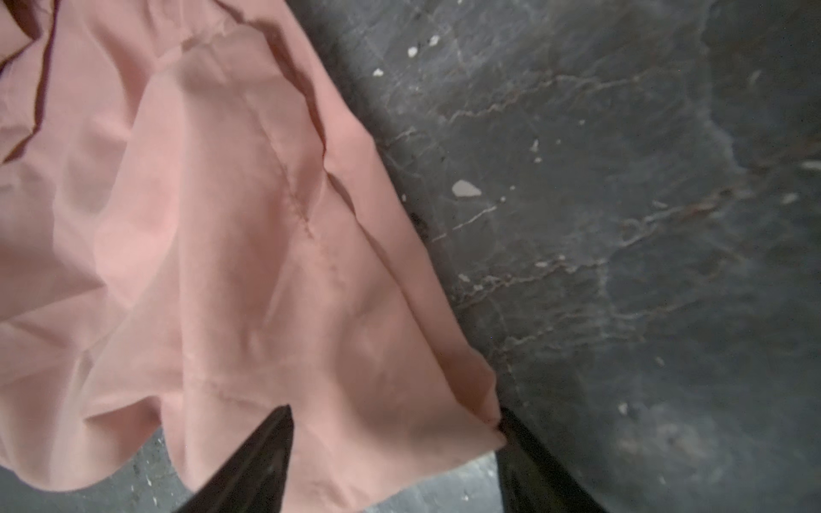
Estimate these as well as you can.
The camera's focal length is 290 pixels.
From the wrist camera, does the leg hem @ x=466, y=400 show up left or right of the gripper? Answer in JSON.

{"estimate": "right"}

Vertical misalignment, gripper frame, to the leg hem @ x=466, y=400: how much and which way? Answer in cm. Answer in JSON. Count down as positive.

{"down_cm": -0.7}

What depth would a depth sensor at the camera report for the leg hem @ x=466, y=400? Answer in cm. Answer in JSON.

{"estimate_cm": 9.2}

